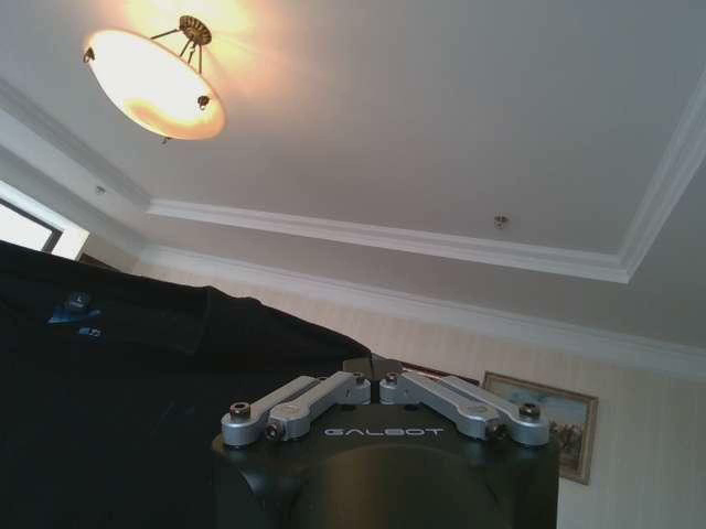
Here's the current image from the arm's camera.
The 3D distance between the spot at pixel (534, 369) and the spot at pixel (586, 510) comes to 90 cm.
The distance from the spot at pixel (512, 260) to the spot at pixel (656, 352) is 129 cm.
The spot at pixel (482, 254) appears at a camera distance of 257 cm.
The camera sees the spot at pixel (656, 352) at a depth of 284 cm.
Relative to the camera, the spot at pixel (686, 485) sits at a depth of 249 cm.
